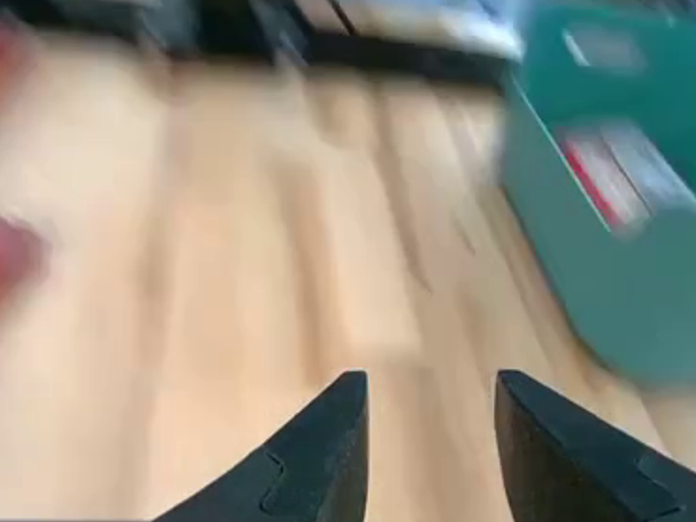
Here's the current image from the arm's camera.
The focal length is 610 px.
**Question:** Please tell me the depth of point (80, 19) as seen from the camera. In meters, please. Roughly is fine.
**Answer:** Maybe 0.49 m.

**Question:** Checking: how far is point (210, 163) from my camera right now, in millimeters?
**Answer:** 415 mm.

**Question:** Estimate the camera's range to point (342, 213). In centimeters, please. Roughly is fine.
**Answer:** It's about 40 cm away.

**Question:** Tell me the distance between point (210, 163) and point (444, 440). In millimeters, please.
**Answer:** Roughly 241 mm.

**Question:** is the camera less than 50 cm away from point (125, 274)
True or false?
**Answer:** true

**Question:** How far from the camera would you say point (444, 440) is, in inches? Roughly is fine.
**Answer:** Around 11 in.

